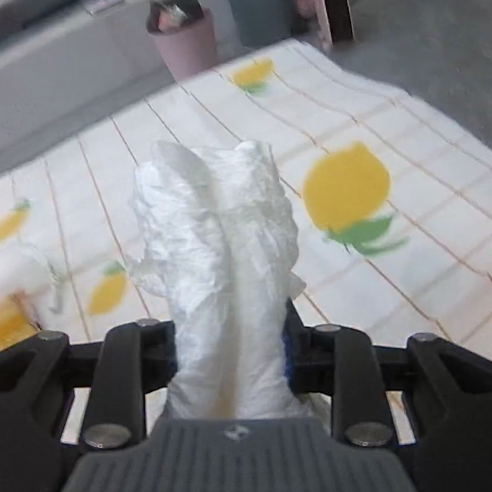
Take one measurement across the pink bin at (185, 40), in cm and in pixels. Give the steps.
Real size ≈ 19.7 cm
Edges: (155, 47), (213, 21)
Apparent size = √((213 − 155)² + (47 − 21)²) = 64 px
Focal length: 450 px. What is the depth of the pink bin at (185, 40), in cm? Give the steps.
Depth = focal length × real size ÷ apparent size = 450 × 19.7 ÷ 64 = 138.5 cm
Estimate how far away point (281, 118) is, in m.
0.43
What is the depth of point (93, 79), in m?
1.55
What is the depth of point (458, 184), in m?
0.31
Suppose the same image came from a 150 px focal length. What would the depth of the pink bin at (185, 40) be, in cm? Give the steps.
Depth = focal length × real size ÷ apparent size = 150 × 19.7 ÷ 64 = 46.2 cm
